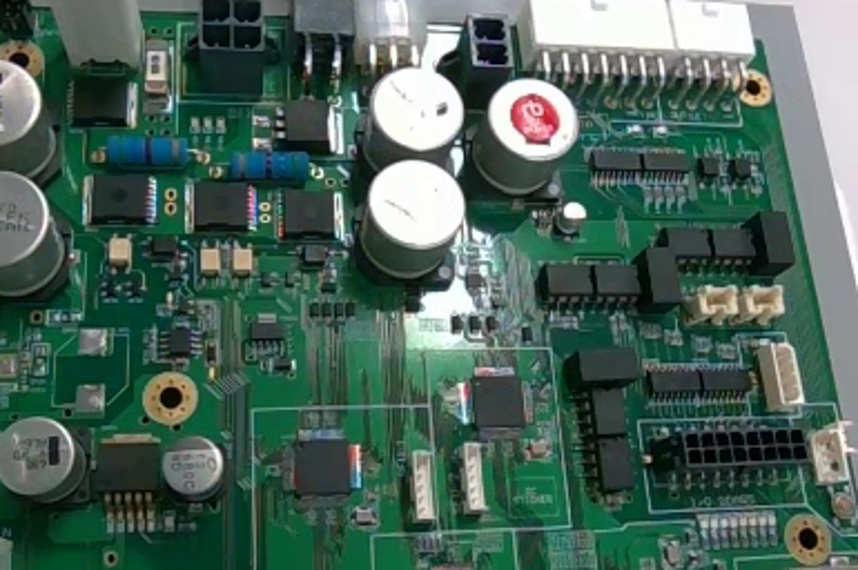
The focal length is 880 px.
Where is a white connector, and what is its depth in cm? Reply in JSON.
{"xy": [781, 381], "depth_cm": 17.0}
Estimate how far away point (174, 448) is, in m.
0.143
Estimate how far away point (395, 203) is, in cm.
15.5
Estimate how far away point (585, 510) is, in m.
0.161
